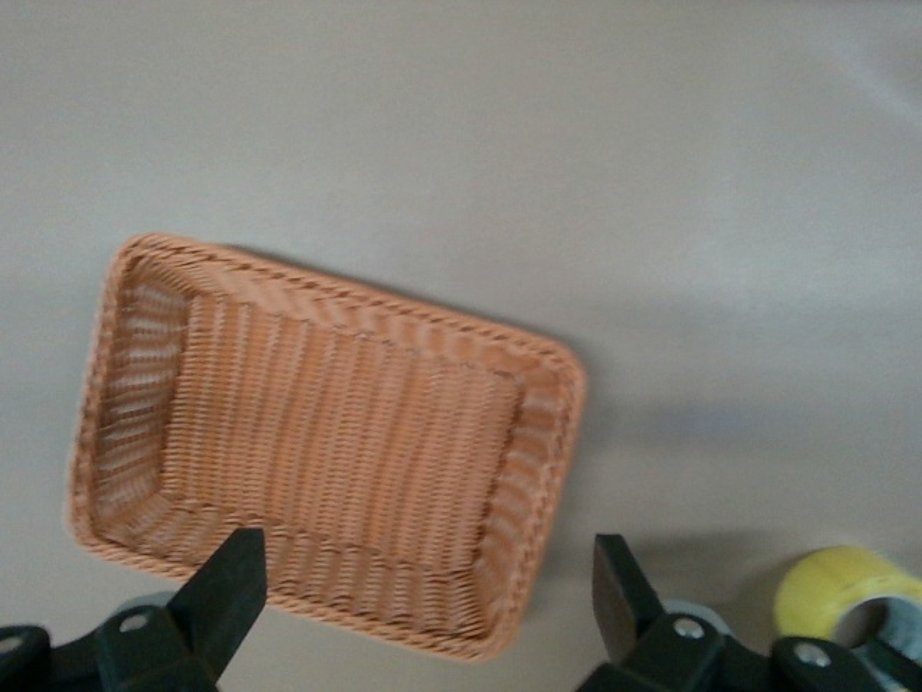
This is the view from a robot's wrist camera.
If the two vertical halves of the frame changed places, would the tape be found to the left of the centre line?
yes

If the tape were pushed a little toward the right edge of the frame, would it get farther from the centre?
yes

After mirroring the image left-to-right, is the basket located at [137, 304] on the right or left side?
right

